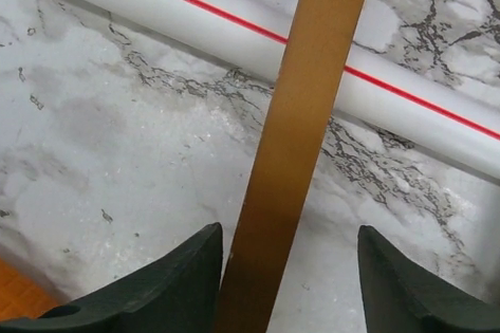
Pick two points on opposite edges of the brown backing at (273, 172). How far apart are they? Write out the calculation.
Real size: about 1.9 cm
Opposite edges: (254, 167), (309, 182)
Size in pixels = sqrt((309 - 254)^2 + (182 - 167)^2) = 57 px
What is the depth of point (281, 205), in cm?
13.7
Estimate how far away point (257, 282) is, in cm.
14.0
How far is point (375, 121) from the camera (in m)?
0.17
